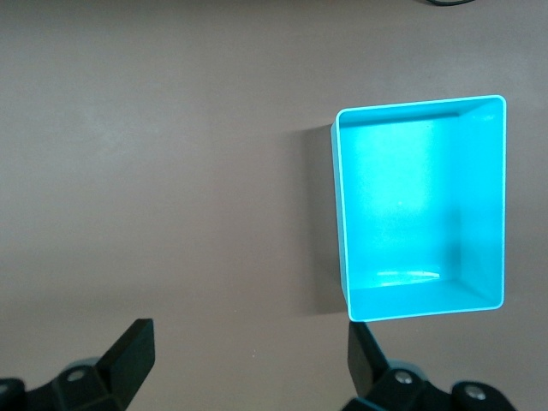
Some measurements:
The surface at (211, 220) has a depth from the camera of 59 centimetres.
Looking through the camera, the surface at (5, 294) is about 60 centimetres away.
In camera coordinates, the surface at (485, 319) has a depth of 62 centimetres.
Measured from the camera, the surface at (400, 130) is 57 centimetres away.
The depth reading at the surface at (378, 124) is 56 centimetres.
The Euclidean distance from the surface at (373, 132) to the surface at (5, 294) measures 73 centimetres.
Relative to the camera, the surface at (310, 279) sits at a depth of 61 centimetres.
